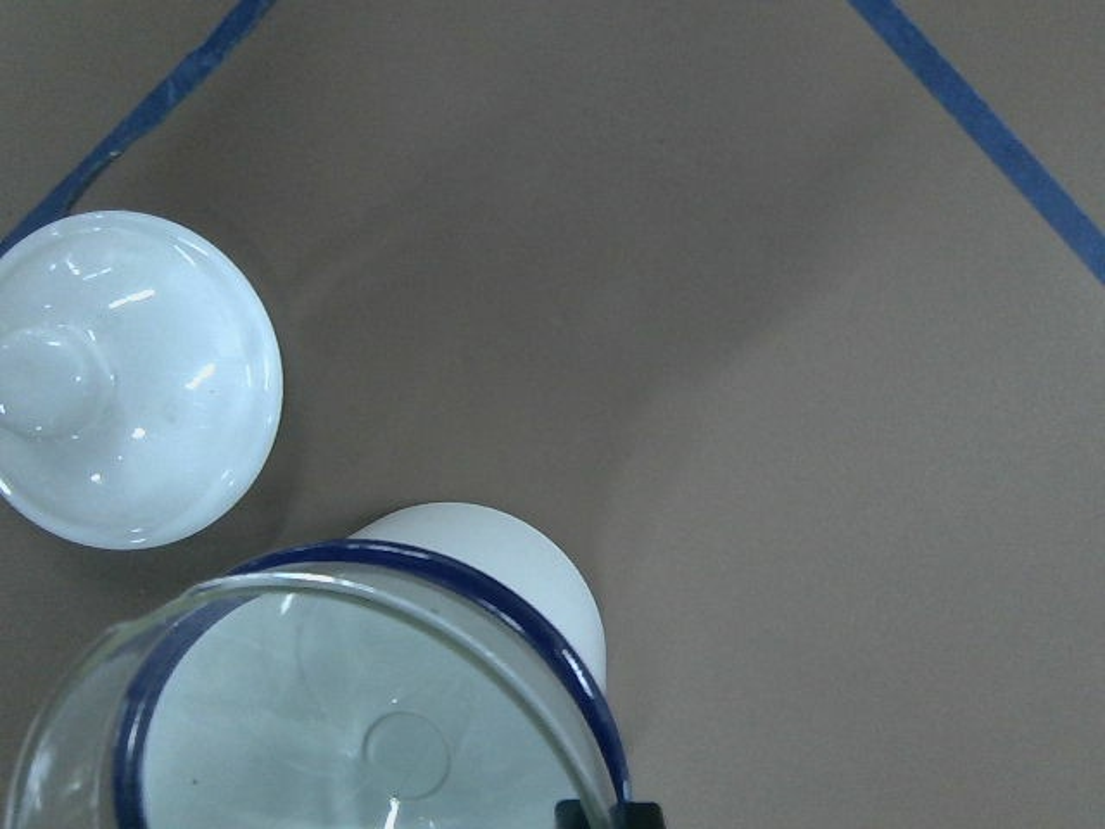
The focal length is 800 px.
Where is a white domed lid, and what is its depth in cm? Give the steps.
Location: (144, 384)
Opposite edges: (141, 215), (141, 546)
Size in pixels = 546 − 215 = 331 px
True size ≈ 10.2 cm
Distance from the camera = focal length × true size / size in pixels = 800 × 10.2 / 331 = 24.7 cm
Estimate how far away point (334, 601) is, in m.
0.170
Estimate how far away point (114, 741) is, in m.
0.186
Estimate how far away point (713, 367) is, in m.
0.248
